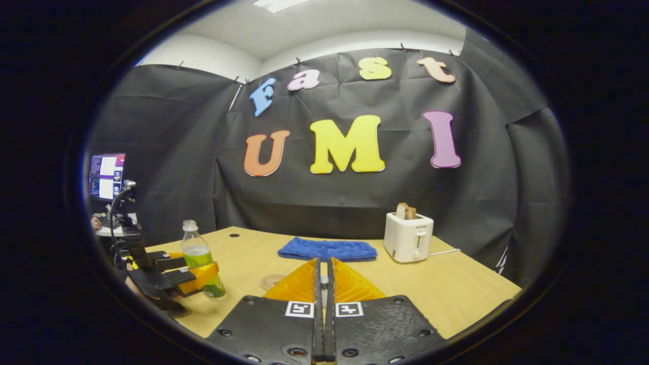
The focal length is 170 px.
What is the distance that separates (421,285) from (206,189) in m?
1.18

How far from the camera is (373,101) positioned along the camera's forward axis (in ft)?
2.35

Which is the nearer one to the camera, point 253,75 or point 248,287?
point 248,287

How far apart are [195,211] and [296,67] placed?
1358 mm

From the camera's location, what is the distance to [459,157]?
52.4 cm

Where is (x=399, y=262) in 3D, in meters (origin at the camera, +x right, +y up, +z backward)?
(0.244, -0.286, -0.442)

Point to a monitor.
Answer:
(106, 177)

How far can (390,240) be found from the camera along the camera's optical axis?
53.2cm

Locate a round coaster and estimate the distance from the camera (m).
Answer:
[272, 281], 0.344 m

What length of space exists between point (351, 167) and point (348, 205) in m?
0.19

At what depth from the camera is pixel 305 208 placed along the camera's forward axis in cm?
76.3

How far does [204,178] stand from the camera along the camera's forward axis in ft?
2.74

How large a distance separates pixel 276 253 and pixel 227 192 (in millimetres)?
615

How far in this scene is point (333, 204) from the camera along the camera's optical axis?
72.8 cm

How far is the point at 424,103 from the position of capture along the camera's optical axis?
60.6 centimetres

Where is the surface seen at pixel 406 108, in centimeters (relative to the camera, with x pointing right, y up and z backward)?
(39.9, 42.9, -64.5)

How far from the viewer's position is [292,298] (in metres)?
0.07

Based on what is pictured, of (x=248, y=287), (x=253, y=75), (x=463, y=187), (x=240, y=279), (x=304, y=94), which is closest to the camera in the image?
(x=248, y=287)

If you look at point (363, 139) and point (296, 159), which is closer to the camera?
point (363, 139)
